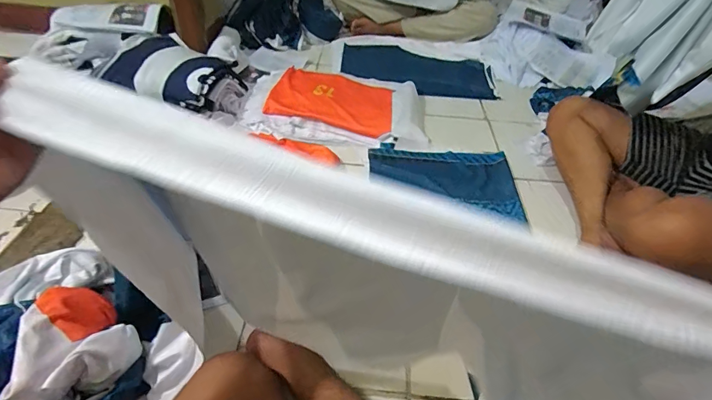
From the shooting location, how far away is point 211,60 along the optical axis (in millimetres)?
1244

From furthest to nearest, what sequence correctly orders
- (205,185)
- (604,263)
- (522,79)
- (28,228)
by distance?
1. (522,79)
2. (28,228)
3. (205,185)
4. (604,263)

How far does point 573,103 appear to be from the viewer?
40.49 inches

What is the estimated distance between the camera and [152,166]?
0.286 m

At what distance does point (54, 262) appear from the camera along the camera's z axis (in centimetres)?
68.7

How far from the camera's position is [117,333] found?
59.5cm

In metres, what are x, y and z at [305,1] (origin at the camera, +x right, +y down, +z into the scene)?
(-0.210, -0.824, 1.640)

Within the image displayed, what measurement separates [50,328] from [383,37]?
162.9 centimetres

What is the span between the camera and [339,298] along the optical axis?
0.566m

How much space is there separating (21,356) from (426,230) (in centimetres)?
59.0

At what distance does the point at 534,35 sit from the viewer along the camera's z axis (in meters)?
1.576

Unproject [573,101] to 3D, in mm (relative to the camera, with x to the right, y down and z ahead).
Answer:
(570, -258, 1031)

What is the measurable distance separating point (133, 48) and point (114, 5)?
160 millimetres

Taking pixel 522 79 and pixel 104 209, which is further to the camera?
pixel 522 79

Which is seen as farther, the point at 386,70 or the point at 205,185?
the point at 386,70

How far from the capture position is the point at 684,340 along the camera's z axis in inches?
7.69

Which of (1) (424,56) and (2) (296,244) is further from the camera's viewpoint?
(1) (424,56)

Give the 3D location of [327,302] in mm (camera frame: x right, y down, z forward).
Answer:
(-41, 149, 575)

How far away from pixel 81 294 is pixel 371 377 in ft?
1.543

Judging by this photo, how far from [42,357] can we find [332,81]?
40.18 inches

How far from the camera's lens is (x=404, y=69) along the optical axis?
1.663 metres

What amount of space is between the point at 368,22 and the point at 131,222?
1.513m

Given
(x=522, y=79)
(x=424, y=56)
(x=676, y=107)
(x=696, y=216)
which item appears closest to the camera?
(x=696, y=216)
